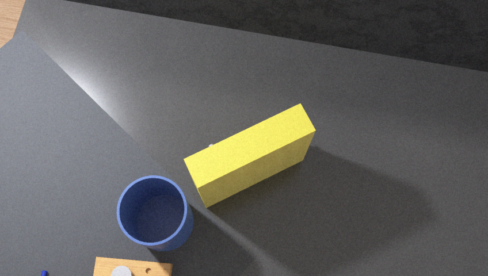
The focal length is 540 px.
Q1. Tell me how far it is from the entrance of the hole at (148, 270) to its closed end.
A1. 4 millimeters

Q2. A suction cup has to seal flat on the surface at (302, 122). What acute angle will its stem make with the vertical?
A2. 0°

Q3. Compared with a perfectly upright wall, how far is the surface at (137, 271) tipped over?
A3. 90°

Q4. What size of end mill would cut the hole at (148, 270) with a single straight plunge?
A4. 8 millimeters

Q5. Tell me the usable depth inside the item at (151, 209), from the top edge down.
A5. 116 millimeters

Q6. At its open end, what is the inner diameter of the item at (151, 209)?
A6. 87 millimeters

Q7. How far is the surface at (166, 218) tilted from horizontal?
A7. 0°

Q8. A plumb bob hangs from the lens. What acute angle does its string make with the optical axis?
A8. 16°

